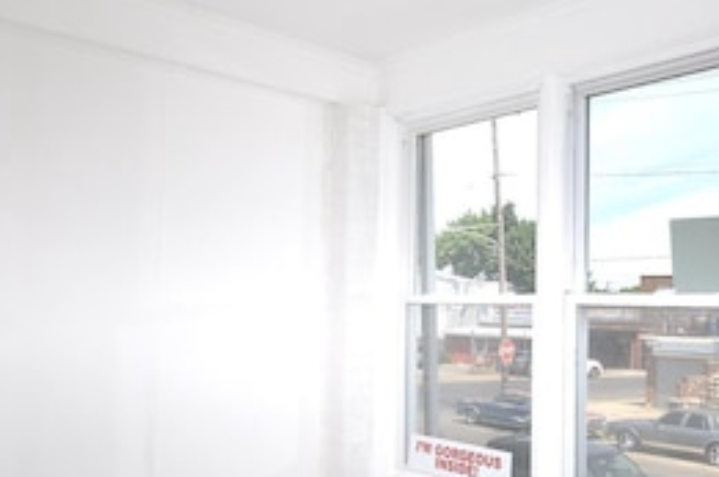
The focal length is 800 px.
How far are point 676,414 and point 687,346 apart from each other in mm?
269

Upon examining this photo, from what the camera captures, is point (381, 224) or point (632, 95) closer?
point (632, 95)

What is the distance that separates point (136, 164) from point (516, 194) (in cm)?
172

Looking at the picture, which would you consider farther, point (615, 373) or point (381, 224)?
point (381, 224)

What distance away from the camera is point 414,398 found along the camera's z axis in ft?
13.7

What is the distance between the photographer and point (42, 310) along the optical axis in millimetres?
3450

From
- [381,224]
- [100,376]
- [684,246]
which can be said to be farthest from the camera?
[381,224]

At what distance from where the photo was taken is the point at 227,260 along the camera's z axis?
3.98 meters

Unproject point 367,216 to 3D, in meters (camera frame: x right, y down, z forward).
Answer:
(0.07, -0.10, 4.28)

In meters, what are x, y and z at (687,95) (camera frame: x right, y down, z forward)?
(1.28, -0.55, 3.02)

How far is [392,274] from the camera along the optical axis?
13.9 feet

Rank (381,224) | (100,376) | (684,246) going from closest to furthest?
(684,246), (100,376), (381,224)

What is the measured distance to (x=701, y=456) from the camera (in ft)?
9.17

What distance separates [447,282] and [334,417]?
946 mm

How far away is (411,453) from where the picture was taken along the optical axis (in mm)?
4110

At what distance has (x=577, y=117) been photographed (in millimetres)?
3403

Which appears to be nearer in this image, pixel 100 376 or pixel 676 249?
pixel 676 249

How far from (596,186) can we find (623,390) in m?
0.87

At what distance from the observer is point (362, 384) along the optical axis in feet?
13.7

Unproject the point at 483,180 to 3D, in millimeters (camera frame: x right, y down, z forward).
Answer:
(624, -271, 3908)

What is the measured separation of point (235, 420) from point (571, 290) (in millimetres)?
1767

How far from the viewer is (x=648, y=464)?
9.81ft

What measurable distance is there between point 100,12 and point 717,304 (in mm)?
2755
